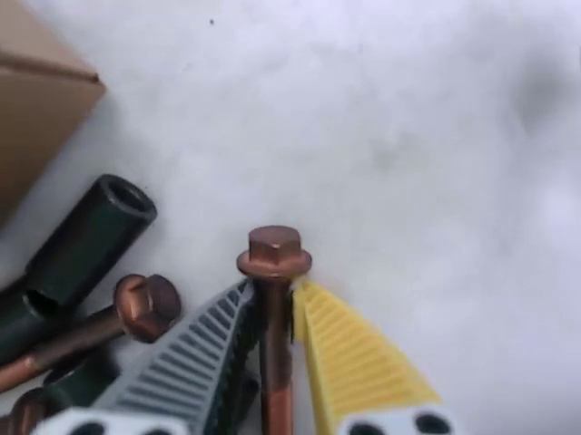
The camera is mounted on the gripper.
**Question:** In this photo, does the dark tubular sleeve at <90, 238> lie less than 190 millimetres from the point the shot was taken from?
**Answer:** yes

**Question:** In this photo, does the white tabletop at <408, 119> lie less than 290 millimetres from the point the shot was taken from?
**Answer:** yes

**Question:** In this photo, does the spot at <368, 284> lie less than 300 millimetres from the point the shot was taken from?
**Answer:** yes

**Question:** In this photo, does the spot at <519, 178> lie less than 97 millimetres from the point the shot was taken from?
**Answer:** no

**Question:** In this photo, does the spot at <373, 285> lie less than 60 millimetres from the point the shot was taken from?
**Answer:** no

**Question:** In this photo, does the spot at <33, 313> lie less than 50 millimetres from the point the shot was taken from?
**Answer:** no

